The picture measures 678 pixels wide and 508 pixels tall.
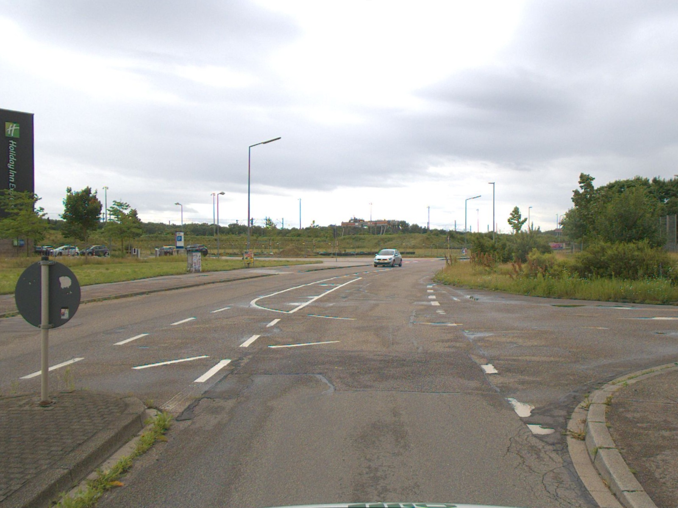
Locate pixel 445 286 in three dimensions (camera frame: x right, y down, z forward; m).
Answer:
(4.56, 1.34, 29.21)

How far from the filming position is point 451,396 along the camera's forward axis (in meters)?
7.52

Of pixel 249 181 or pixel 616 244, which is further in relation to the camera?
pixel 249 181

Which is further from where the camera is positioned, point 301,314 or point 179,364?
point 301,314

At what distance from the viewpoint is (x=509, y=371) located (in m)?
9.15

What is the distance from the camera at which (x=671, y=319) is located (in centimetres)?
1559

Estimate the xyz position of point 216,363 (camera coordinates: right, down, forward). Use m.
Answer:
(-1.71, 1.47, 9.65)

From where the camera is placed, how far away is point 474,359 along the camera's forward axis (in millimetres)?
10206

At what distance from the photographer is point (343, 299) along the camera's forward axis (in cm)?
2195

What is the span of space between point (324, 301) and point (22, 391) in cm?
1347

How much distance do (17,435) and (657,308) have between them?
17.4 meters

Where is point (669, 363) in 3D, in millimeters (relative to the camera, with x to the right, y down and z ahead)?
(4841, 1530, 9857)

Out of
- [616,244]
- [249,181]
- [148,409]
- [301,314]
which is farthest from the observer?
[249,181]

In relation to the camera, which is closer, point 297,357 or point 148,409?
point 148,409

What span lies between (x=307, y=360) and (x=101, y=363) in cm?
287

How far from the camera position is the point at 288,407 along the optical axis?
7015 millimetres

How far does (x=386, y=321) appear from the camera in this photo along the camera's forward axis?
15.7 metres

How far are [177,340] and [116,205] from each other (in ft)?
193

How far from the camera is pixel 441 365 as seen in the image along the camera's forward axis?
9.61m

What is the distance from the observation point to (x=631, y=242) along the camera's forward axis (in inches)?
1009

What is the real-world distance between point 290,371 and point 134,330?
560cm

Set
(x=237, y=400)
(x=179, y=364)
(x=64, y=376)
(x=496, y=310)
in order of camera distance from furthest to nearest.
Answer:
(x=496, y=310) > (x=179, y=364) > (x=64, y=376) > (x=237, y=400)

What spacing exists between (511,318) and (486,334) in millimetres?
3459
